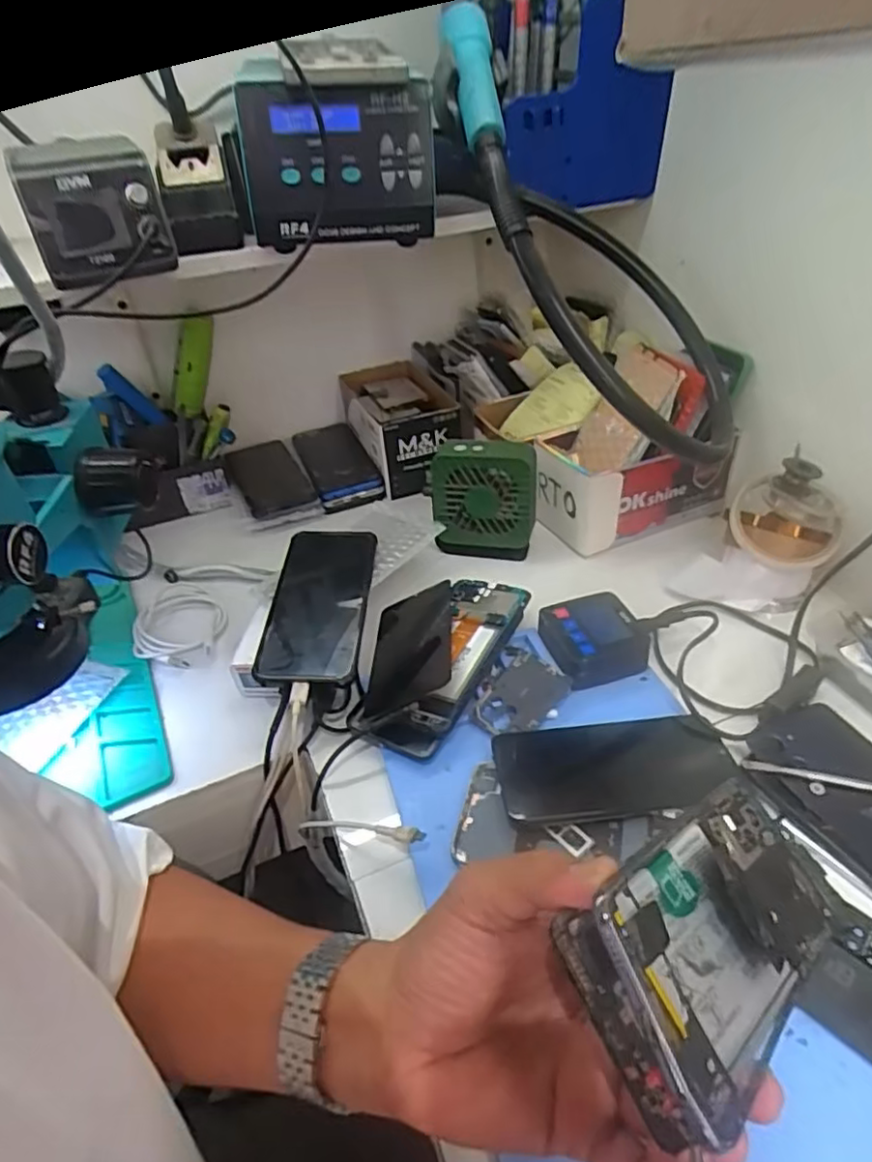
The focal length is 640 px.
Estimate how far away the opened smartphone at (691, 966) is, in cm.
25.0
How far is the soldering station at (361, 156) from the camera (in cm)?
54.8
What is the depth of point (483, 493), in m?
0.60
